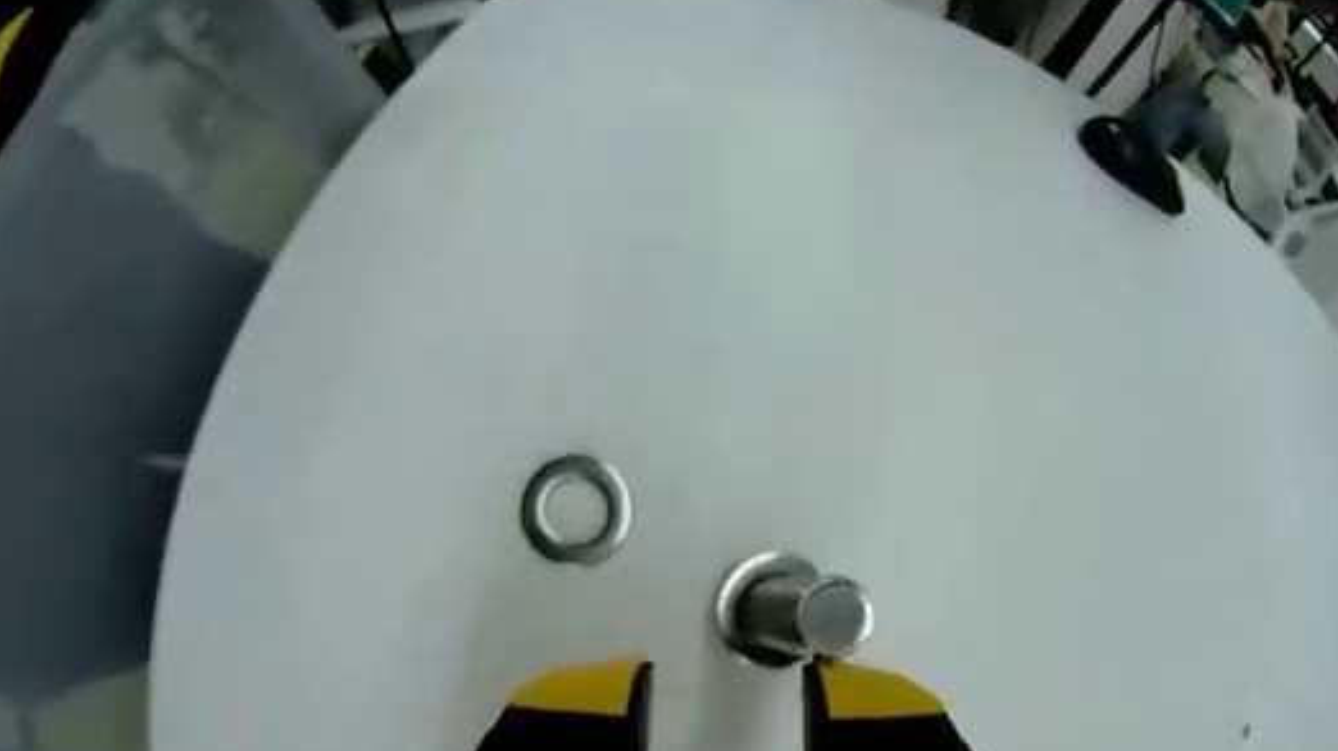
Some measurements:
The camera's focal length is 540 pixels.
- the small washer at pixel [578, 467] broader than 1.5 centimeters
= Yes
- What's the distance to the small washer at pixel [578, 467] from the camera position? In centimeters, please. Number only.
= 17.2
